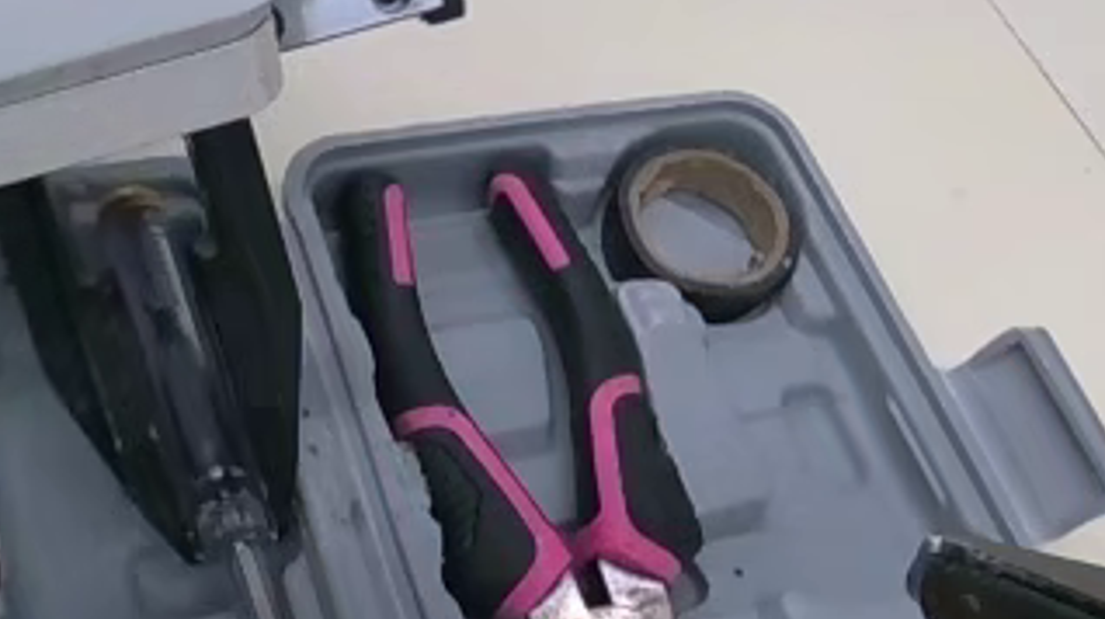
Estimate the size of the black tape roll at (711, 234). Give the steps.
Real size ≈ 4.1 cm
Opposite edges: (613, 189), (790, 270)
Size in the image = √((790 − 613)² + (270 − 189)²) = 195 px
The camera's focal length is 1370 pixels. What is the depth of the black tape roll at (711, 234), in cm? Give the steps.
Distance from the camera = focal length × real size / size in the image = 1370 × 4.1 / 195 = 28.8 cm
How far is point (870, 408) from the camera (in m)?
0.273
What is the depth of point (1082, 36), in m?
0.367
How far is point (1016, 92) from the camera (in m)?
0.349
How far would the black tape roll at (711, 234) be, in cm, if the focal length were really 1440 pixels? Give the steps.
Distance from the camera = focal length × real size / size in the image = 1440 × 4.1 / 195 = 30.3 cm
